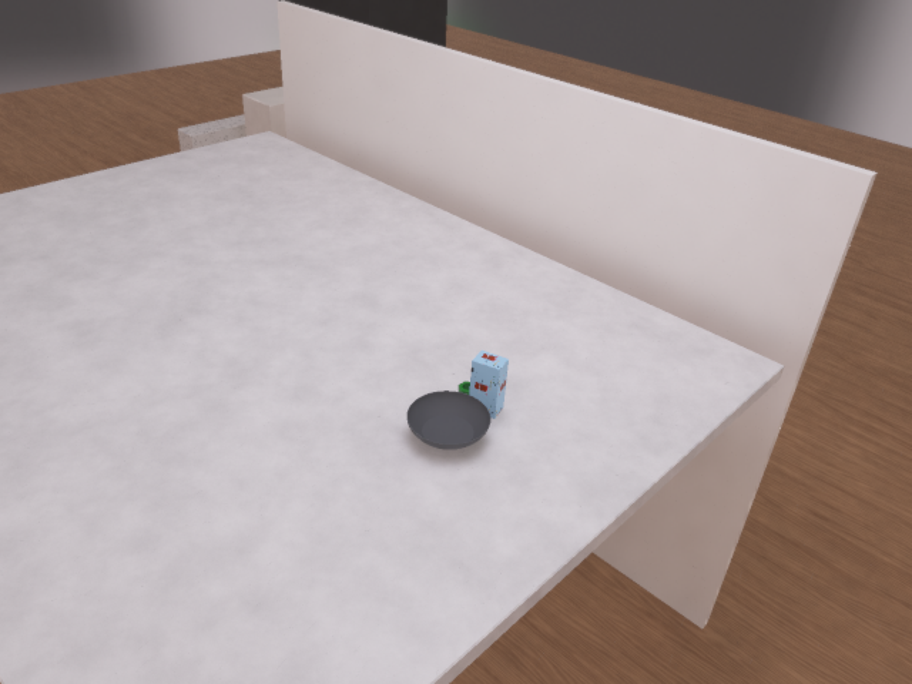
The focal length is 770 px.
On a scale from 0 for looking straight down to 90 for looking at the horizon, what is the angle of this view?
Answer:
56°
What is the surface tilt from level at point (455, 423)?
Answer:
1°
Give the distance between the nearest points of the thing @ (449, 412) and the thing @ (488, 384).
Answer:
6 mm
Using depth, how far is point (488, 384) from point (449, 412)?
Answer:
72 mm
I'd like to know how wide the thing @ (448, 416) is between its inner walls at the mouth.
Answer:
113 mm
